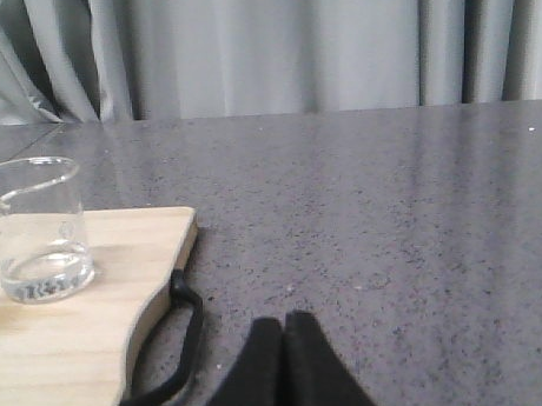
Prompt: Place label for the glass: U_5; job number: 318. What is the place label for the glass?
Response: The place label for the glass is U_5.

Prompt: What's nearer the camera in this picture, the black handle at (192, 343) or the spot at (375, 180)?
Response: black handle at (192, 343)

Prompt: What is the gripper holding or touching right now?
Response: The gripper doesn't appear to be holding anything.

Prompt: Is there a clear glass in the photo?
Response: Yes, there is a clear glass on the left side.

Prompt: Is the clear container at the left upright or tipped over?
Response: Upright

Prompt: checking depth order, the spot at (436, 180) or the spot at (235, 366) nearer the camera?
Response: spot at (235, 366)

